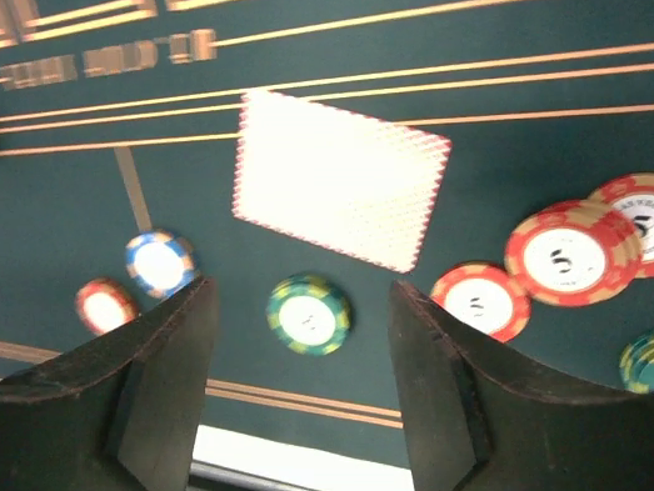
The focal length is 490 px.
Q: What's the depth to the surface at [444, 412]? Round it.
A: around 9 cm
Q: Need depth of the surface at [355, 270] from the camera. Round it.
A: around 23 cm
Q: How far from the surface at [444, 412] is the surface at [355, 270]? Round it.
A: around 14 cm
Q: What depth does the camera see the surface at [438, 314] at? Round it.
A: around 11 cm
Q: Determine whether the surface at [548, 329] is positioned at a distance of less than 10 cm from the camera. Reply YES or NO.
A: NO
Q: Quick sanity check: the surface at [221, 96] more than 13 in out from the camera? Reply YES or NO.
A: NO
